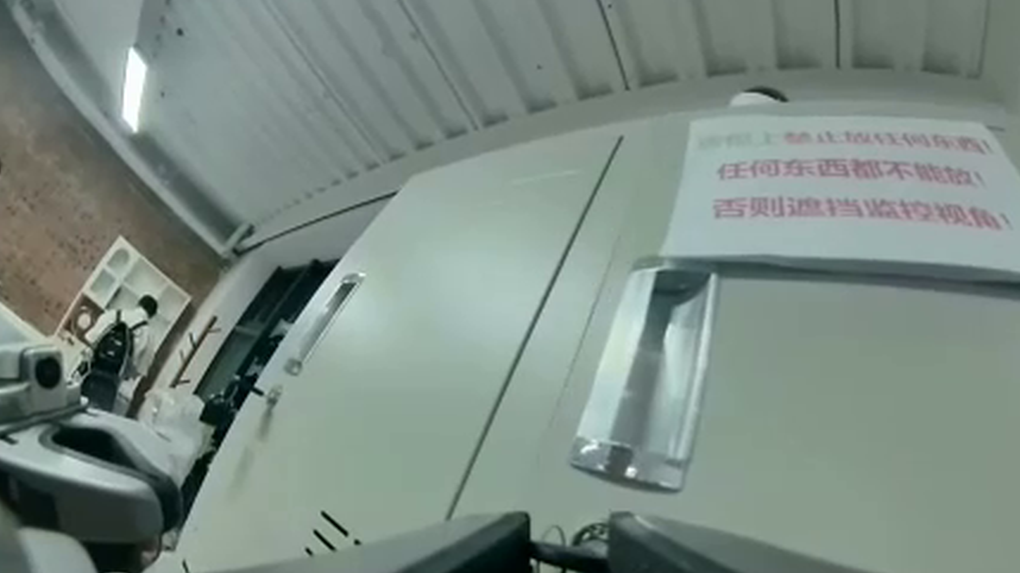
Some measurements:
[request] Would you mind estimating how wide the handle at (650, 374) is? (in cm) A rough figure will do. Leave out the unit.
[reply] 4
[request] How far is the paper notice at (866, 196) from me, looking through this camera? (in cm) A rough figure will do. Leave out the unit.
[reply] 14
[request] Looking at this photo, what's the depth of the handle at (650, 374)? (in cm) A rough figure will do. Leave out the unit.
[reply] 14
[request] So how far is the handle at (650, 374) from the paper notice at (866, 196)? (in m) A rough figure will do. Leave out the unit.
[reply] 0.15
